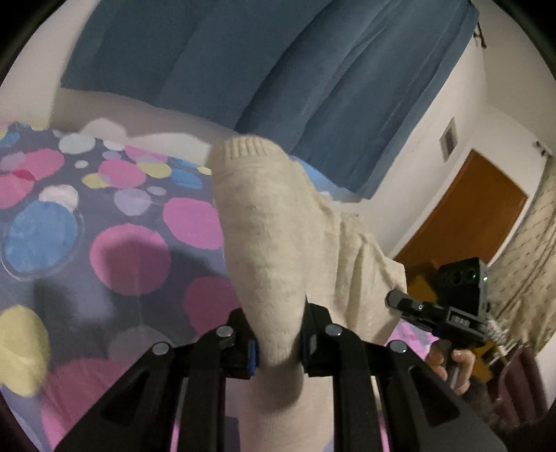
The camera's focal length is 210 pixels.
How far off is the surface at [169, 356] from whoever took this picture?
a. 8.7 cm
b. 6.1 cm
b.
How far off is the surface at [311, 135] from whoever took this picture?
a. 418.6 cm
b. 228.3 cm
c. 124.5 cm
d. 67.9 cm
d.
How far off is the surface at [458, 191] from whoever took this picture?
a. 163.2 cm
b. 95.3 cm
a.
